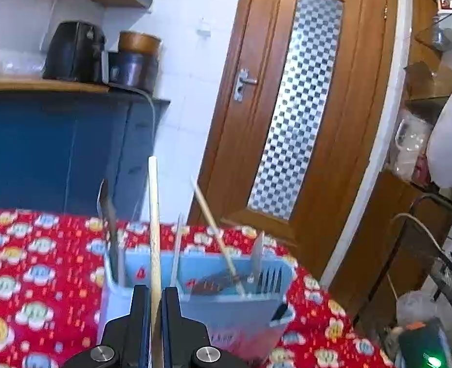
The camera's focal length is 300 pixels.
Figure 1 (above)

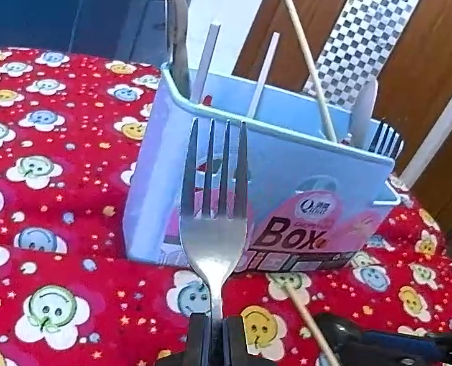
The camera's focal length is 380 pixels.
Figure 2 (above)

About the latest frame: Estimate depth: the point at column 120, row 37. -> Around 115 cm.
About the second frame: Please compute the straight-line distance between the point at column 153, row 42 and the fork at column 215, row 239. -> 142 cm
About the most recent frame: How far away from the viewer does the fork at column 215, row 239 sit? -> The camera is 14 cm from the fork at column 215, row 239.
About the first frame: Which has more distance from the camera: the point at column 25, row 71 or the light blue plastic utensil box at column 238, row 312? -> The point at column 25, row 71 is further away.
